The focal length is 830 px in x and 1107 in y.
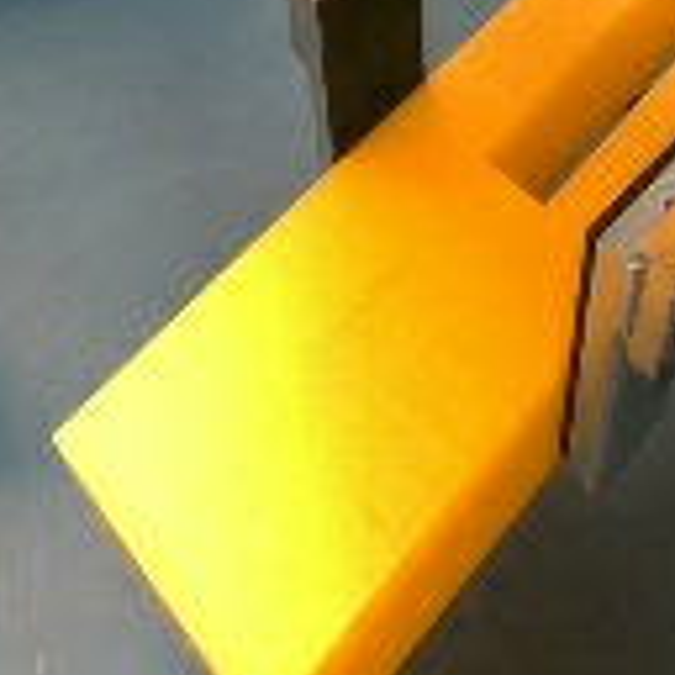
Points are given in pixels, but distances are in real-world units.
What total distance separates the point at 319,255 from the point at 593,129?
64 millimetres

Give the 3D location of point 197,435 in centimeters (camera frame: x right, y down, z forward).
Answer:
(-2.2, 1.2, 13.7)

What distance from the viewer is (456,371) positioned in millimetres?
135

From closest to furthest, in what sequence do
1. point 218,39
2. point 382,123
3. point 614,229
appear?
point 614,229 → point 382,123 → point 218,39

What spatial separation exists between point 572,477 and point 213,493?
9.8 cm

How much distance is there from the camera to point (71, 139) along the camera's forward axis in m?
0.274

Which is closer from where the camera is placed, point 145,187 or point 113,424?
point 113,424

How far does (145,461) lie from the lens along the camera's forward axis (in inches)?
5.37

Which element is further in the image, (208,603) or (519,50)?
(519,50)

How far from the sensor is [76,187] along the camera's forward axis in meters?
0.262

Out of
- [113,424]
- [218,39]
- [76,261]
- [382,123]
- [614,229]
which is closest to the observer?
[614,229]

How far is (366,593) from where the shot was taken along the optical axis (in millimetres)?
119

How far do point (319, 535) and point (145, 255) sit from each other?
5.35 inches

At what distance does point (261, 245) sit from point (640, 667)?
4.04 inches

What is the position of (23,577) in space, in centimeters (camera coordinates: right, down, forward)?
(-7.0, 4.1, 19.1)

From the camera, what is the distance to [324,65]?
0.515 ft

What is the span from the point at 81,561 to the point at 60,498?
1.5 centimetres

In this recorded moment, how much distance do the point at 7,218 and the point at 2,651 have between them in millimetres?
109

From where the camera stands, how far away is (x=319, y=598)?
11.9 centimetres

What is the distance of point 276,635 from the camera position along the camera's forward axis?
11.8cm

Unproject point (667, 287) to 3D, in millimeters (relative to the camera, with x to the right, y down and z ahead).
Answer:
(44, -5, 108)

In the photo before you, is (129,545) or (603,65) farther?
(603,65)

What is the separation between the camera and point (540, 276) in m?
0.142
